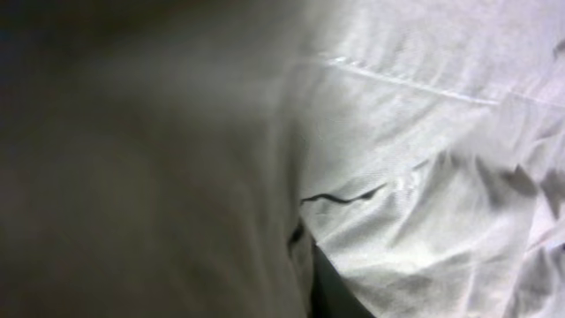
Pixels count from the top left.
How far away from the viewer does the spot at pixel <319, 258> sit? ~80 mm
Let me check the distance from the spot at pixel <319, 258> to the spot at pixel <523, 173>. ~241 mm
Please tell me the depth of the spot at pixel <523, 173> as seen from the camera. ~232 mm
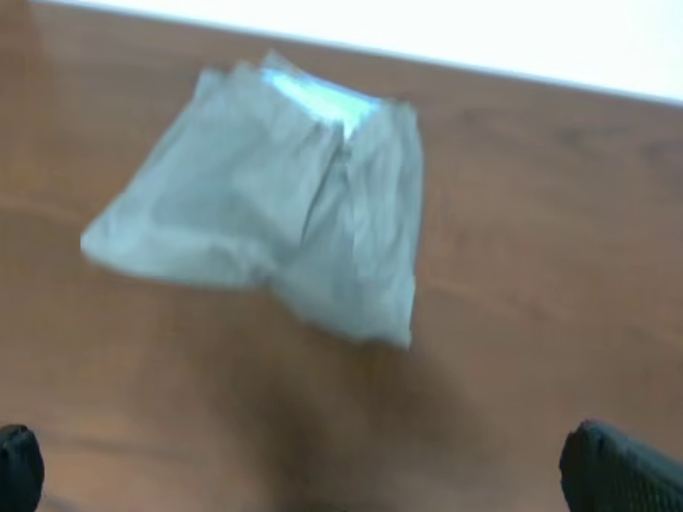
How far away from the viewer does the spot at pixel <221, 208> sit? ~469 mm
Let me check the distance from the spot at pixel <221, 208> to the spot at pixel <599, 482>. ~414 mm
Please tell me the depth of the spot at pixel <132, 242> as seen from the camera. ~448 mm
